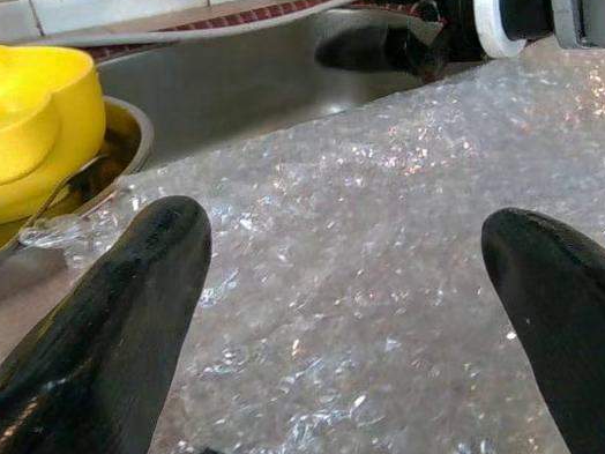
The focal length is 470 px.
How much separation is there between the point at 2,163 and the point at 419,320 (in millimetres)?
145

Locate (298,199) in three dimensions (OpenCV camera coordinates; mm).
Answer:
(-1, -9, 152)

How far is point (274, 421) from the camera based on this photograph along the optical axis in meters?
0.11

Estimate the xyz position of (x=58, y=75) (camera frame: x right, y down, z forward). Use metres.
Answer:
(-0.128, -0.079, 0.246)

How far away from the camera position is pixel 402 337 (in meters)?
0.12

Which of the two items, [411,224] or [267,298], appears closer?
[267,298]

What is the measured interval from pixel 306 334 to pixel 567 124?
15.9cm

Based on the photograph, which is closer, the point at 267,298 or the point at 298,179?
the point at 267,298

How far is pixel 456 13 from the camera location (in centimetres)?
26.0

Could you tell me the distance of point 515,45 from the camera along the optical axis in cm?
25.0

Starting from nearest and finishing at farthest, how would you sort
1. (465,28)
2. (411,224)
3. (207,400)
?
(207,400), (411,224), (465,28)

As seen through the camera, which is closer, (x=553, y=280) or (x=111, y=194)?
(x=553, y=280)

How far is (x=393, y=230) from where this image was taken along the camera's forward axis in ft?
0.49

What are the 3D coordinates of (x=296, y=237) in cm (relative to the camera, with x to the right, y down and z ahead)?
(-0.2, 0.3, 14.2)

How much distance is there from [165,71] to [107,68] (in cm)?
5.7

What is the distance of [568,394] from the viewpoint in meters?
0.07

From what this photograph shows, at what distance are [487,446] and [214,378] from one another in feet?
0.22

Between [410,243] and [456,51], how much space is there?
177mm

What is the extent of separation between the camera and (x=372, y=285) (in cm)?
13.4

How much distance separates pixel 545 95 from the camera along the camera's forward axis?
21.8cm

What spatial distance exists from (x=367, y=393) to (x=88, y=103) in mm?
176

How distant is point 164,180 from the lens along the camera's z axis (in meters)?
0.15

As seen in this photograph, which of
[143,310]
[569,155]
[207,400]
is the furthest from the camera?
[569,155]
